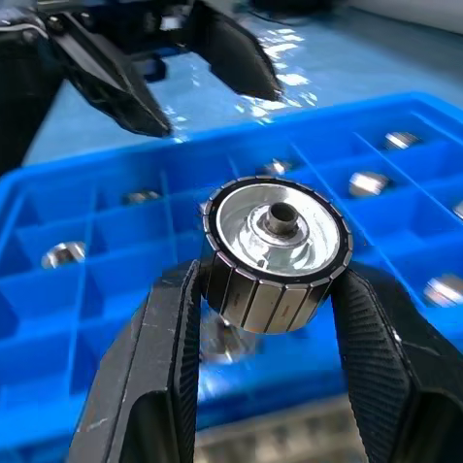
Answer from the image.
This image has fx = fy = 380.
A grasp on the flanged silver roller at (279, 244) requires a jaw opening of about 3 centimeters.
The distance from the camera to the flanged silver roller at (279, 244) is 9 centimeters.
